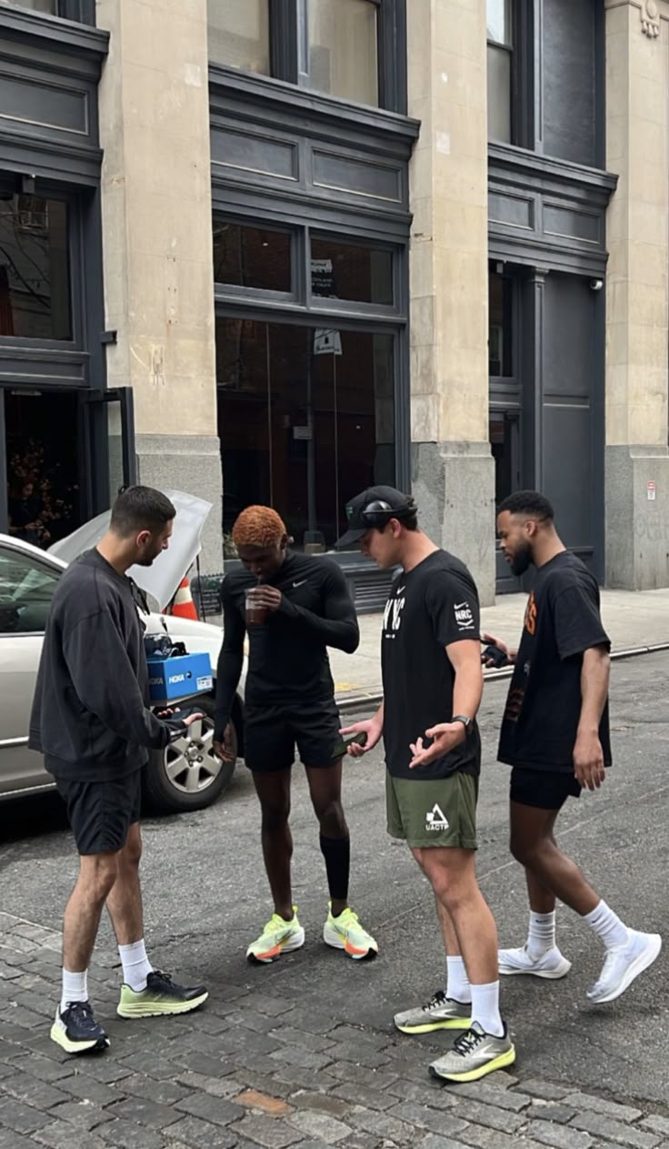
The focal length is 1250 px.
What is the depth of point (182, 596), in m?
10.156
